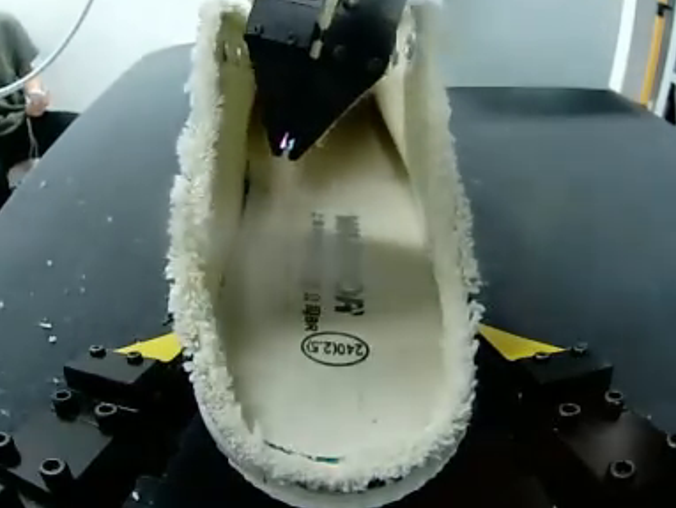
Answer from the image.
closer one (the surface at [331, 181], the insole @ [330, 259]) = insole @ [330, 259]
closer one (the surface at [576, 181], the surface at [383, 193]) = surface at [383, 193]
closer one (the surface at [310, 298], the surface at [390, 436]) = surface at [390, 436]
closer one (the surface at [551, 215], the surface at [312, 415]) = surface at [312, 415]
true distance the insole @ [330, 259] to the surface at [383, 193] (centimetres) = 4.1
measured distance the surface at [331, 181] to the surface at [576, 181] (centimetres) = 16.7
